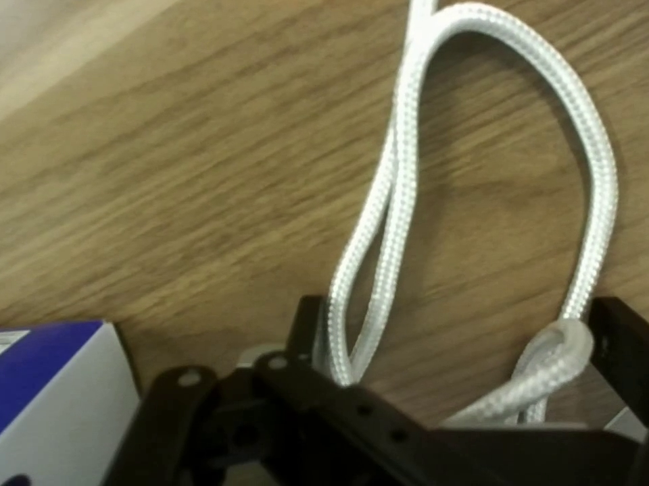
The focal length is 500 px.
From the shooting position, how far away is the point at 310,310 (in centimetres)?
14.4

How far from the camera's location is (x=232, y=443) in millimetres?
114

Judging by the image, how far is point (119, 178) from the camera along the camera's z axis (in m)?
0.149

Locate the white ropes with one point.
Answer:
[407, 135]

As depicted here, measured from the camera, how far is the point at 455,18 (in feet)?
0.382

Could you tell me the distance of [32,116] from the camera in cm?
14.5

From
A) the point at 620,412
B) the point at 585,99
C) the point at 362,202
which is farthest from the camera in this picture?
the point at 620,412

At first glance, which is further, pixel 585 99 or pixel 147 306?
pixel 147 306

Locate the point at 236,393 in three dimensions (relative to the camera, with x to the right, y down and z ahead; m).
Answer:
(-0.020, 0.034, 0.113)

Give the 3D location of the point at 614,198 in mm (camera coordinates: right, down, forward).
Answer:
(81, -13, 132)

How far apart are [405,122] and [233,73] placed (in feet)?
0.156

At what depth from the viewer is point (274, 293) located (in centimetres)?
15.9

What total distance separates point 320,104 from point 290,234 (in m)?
0.039

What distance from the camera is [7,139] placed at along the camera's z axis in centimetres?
14.8

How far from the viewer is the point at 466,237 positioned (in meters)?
0.145

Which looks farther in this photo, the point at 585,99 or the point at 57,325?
the point at 57,325

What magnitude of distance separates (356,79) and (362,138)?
15mm

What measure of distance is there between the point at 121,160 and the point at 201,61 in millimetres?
38
